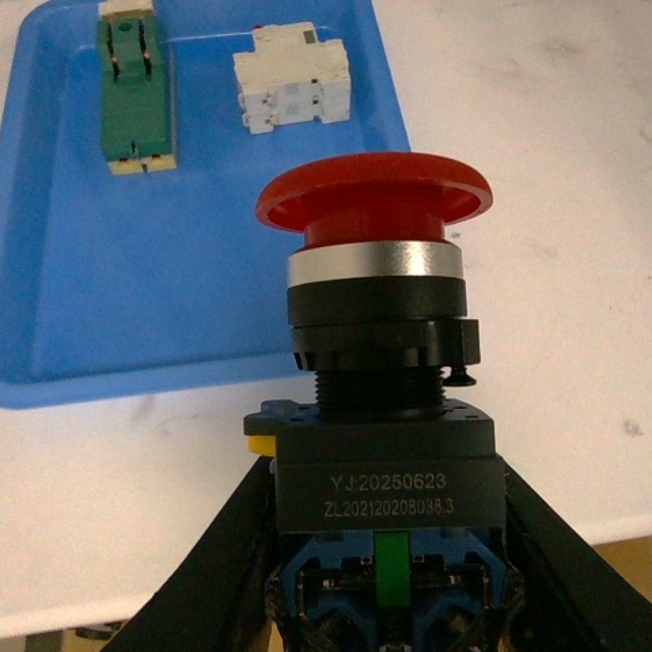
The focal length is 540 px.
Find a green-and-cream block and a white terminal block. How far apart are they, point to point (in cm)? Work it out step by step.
Green-and-cream block: pixel (136, 95), depth: about 35.7 cm
White terminal block: pixel (290, 84), depth: about 35.5 cm
Offset across the image: about 10.2 cm
Depth offset = 35.7 - 35.5 = 0.2 cm
Total distance = sqrt(offset across the image^2 + depth offset^2) = sqrt(10.2^2 + 0.2^2) = 10.2 cm
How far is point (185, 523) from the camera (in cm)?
27.7
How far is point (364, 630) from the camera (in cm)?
7.2
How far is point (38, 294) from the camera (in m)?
0.325
